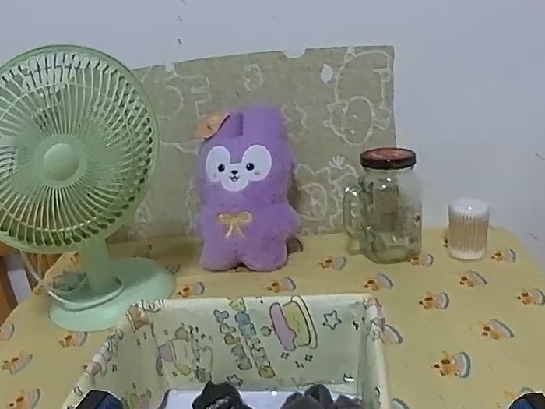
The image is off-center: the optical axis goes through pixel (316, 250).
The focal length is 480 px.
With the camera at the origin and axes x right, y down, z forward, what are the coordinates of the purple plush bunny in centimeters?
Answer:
(-8.7, -5.1, 61.2)
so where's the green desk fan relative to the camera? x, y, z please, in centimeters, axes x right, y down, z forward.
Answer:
(-24.2, -10.3, 39.6)
